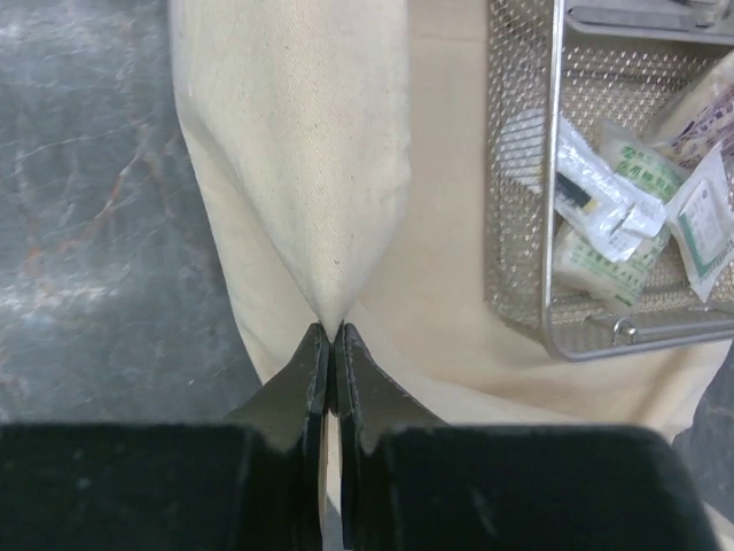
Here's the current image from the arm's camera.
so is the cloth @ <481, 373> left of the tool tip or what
No.

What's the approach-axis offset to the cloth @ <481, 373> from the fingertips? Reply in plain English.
The gripper's remaining advance to be level with the cloth @ <481, 373> is 3.1 in.

